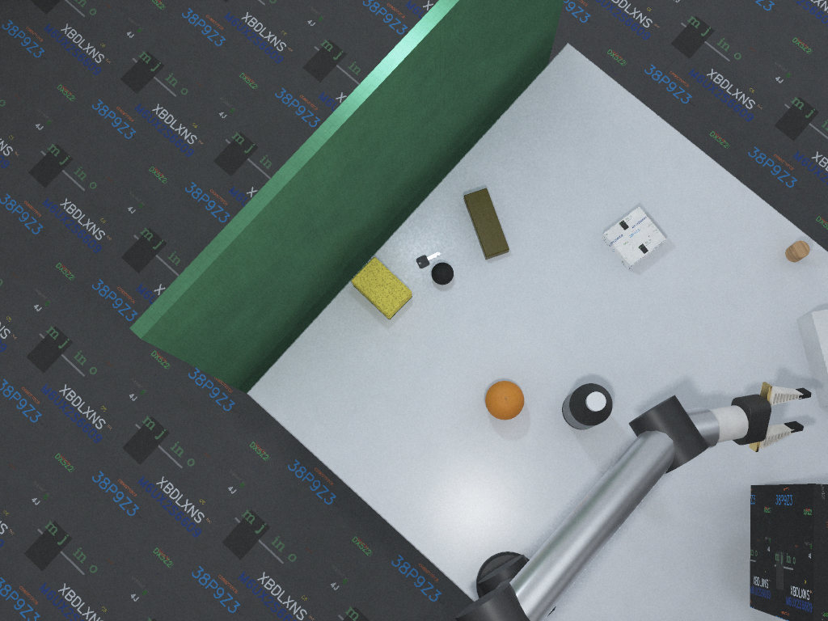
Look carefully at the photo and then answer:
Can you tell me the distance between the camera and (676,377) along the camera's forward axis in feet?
5.845

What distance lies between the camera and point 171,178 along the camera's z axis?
2772 millimetres

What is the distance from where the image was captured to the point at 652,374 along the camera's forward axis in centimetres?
178.3

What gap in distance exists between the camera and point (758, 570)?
1.678m

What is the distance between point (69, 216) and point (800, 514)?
203.6 cm

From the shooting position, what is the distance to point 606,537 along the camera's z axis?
1397 mm

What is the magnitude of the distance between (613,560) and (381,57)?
1620 millimetres

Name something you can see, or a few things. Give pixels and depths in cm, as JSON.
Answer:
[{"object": "sponge", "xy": [382, 288], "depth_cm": 178.1}, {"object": "box", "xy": [633, 238], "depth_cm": 179.6}]

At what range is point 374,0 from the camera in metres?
2.849

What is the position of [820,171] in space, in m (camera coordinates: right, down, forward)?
(1.085, -0.370, 2.729)

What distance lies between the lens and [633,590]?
172.0 centimetres

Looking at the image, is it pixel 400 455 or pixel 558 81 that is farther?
pixel 558 81

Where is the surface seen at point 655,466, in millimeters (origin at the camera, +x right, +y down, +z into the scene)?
(347, 224, 1469)

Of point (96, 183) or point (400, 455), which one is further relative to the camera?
point (96, 183)

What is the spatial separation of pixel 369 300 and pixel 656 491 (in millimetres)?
597

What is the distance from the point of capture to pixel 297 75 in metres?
2.815

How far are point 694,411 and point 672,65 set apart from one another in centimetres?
151.8
